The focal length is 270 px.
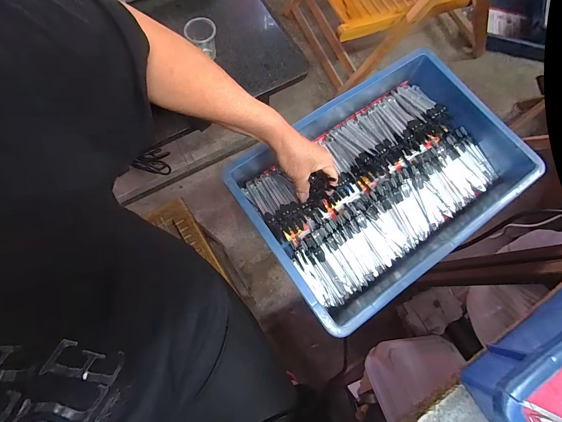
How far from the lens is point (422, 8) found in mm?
741

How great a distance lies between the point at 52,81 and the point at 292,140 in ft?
0.771

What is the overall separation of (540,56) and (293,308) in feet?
4.447

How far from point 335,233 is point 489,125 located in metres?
0.323

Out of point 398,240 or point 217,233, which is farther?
point 217,233

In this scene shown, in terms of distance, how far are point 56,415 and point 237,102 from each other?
297mm

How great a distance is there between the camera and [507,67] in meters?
1.090

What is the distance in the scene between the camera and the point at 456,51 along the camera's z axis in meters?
1.127

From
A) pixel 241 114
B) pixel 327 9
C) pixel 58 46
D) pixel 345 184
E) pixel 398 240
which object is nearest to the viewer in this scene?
pixel 58 46

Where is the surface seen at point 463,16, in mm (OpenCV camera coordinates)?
(734, -783, 1076)

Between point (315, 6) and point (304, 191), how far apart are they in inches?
41.25

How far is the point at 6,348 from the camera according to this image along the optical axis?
0.132 metres

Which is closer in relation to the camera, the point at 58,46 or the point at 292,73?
the point at 58,46

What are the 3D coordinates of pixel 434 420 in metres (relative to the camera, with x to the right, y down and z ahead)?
(0.138, 0.189, 0.241)

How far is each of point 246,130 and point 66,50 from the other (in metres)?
0.188

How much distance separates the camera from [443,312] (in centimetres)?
76.7

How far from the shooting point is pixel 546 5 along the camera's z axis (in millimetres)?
1053

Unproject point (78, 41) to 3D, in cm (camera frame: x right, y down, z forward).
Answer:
(-13.5, -11.3, 17.9)

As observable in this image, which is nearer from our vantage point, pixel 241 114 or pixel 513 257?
pixel 241 114

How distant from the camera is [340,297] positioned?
40.1 cm

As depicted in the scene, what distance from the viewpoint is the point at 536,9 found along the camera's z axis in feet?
3.541

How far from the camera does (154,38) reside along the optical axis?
9.58 inches

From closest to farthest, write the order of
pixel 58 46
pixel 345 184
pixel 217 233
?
pixel 58 46
pixel 345 184
pixel 217 233
